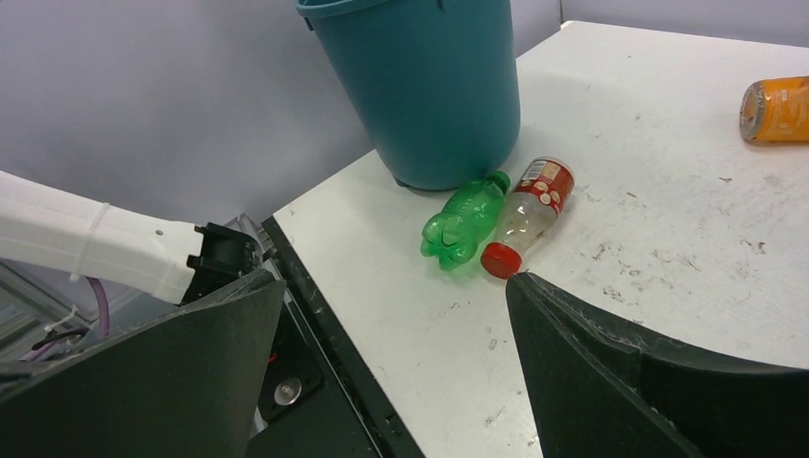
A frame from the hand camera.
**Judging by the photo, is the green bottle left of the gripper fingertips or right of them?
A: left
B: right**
B

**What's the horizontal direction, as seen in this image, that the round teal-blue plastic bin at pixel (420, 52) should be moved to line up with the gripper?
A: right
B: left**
B

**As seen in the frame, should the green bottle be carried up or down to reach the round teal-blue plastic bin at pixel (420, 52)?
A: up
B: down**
A

